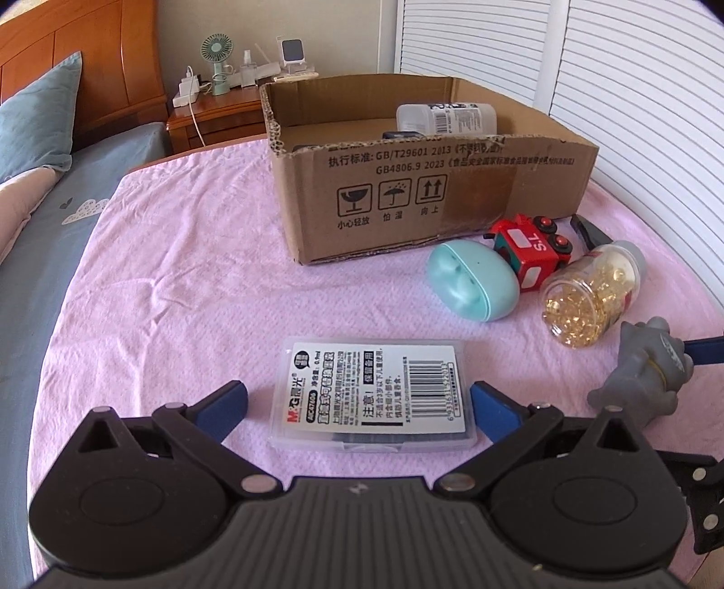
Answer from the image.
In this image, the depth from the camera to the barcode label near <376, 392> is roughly 141 mm.
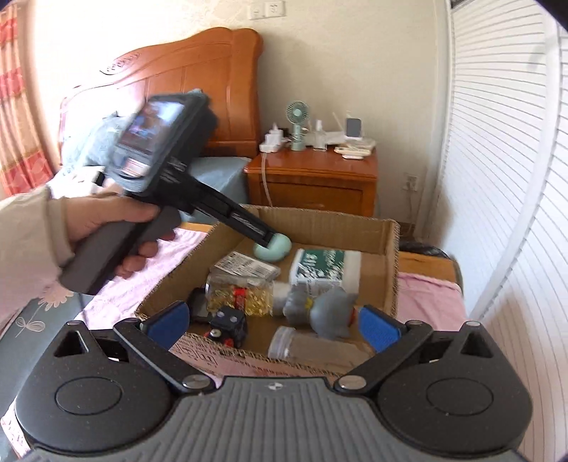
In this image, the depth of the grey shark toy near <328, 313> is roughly 255 mm.
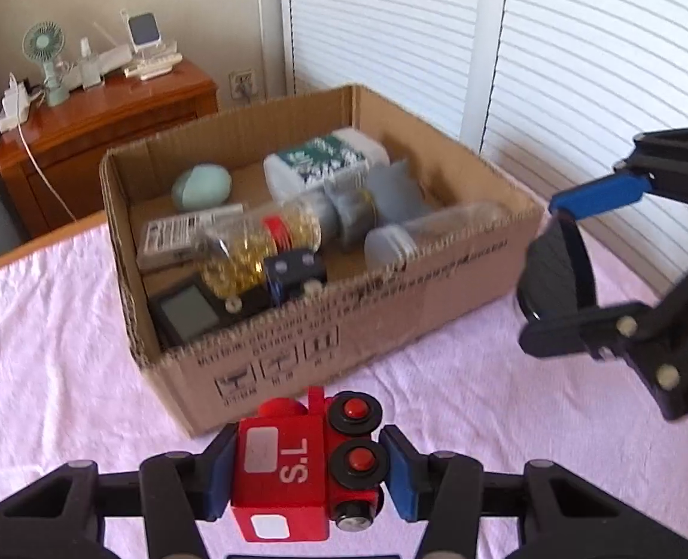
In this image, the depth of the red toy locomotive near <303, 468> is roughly 121 mm.
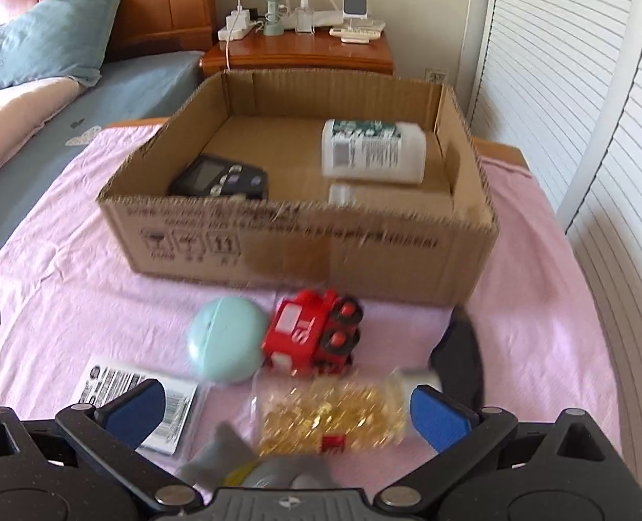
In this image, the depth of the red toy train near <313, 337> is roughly 208 mm.
